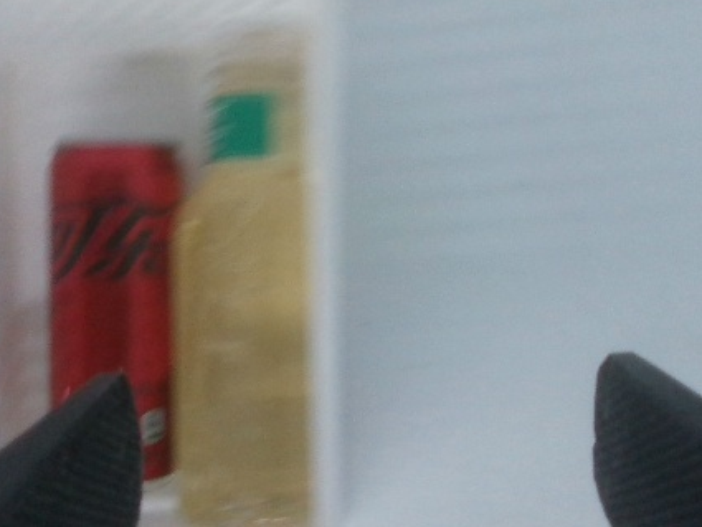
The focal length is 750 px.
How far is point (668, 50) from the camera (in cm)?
35.6
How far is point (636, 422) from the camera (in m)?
0.105
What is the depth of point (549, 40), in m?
0.361
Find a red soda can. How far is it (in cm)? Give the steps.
Pixel: (118, 321)
Endpoints: (52, 308), (169, 312)
Apparent span = √((169 - 52)² + (312 - 308)²) = 117 px
True span ≈ 4.7 cm
Distance = focal length · true span / apparent span = 750 · 4.7 / 117 = 30.1 cm
